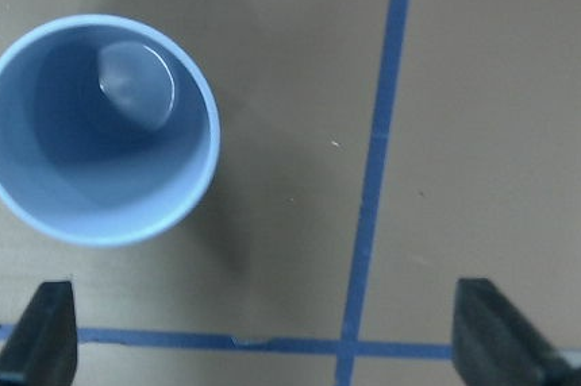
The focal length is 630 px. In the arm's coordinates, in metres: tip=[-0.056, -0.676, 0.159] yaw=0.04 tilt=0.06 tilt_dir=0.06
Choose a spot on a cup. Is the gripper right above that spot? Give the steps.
Cup: at (96, 115)
Where the gripper would land: (228, 153)
Gap right in the picture: about -0.064 m
Gap up in the picture: about 0.022 m
Picture right, in the arm's axes = (cos(yaw), sin(yaw)) = (cos(0.04), sin(0.04)) = (0.999, 0.040)
Picture up, in the arm's axes = (-sin(yaw), cos(yaw)) = (-0.040, 0.999)
Move = gap right * picture right + gap up * picture up = -0.064 * (0.999, 0.040) + 0.022 * (-0.040, 0.999) = (-0.065, 0.019) m
Goal = tip + move = (-0.056, -0.676) + (-0.065, 0.019) = (-0.121, -0.657) m
Distance to move = sqrt((-0.065)^2 + 0.019^2) = 0.068 m
Lined up (within 0.02 m)? 0.068 >= 0.02, so no
